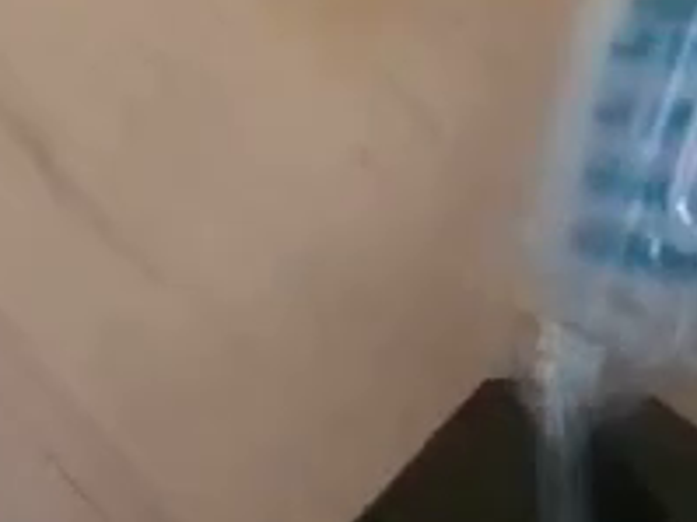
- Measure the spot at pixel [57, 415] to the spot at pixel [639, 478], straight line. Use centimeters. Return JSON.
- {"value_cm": 5.7}
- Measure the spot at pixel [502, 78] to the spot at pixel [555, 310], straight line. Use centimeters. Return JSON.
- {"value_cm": 2.2}
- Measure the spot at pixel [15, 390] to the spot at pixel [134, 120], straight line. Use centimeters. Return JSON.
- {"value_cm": 2.8}
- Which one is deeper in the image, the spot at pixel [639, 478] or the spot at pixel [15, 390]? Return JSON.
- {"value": "spot at pixel [15, 390]"}
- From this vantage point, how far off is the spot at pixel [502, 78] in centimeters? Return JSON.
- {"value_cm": 10.3}
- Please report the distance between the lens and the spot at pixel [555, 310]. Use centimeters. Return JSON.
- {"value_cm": 10.3}
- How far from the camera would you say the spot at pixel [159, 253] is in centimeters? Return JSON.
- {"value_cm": 10.9}
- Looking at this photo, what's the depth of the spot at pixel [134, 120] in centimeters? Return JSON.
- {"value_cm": 10.9}
